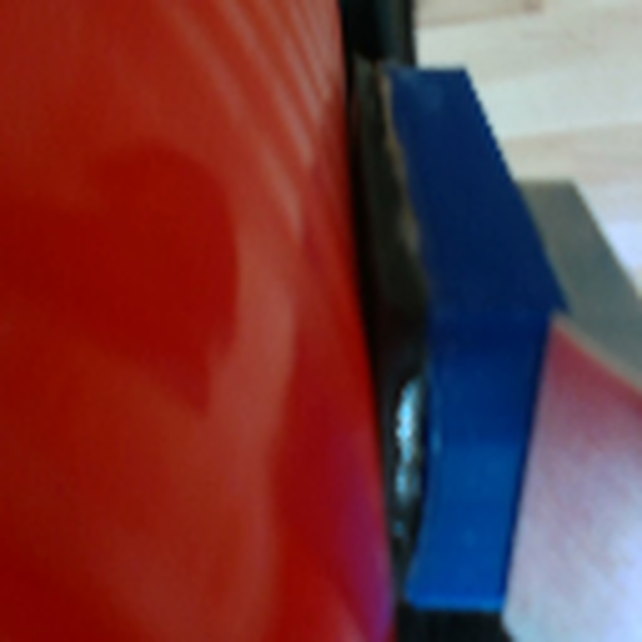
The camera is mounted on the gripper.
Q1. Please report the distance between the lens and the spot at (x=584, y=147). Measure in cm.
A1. 47.0 cm.

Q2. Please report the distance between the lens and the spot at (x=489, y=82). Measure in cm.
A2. 45.0 cm.

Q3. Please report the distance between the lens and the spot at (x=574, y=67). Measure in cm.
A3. 43.7 cm.

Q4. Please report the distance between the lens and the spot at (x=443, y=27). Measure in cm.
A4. 43.2 cm.

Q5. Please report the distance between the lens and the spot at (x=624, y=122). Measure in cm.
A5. 45.5 cm.

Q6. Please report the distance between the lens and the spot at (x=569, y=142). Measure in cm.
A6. 46.9 cm.

